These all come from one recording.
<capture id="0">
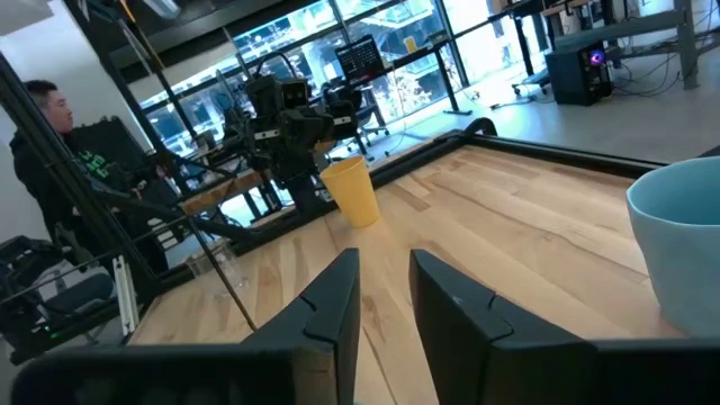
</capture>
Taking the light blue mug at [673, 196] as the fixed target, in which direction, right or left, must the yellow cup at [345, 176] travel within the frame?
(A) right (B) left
A
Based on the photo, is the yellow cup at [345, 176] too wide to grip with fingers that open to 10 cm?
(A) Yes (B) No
B
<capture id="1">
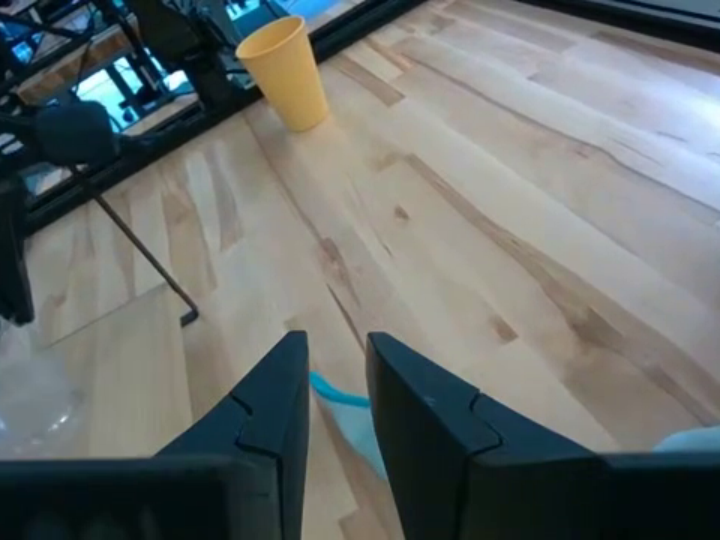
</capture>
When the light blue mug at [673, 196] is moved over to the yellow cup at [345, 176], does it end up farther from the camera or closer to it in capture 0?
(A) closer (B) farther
B
